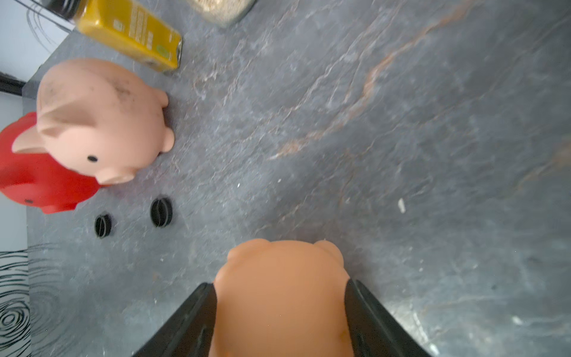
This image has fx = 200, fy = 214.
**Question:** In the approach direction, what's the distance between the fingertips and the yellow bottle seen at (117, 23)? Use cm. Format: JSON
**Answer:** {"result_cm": 16.3}

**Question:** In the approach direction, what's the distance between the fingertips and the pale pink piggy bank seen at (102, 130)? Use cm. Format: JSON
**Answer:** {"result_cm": 11.3}

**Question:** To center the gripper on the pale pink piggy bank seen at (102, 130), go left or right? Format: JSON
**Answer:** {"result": "left"}

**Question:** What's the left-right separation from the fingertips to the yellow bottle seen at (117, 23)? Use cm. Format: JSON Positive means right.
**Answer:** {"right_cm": -15.3}

